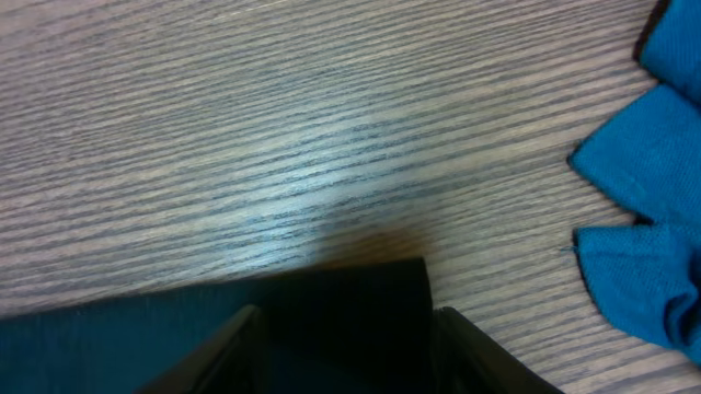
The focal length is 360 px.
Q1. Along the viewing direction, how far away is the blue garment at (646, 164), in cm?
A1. around 12.4 centimeters

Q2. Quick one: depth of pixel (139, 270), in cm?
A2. around 12.9 centimeters

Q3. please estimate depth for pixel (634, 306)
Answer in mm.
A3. around 120 millimeters

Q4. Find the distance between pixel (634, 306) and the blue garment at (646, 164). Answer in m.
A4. around 0.050 meters

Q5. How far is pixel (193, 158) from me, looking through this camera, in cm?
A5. around 13.4 centimeters

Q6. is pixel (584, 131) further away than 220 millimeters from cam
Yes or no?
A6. no

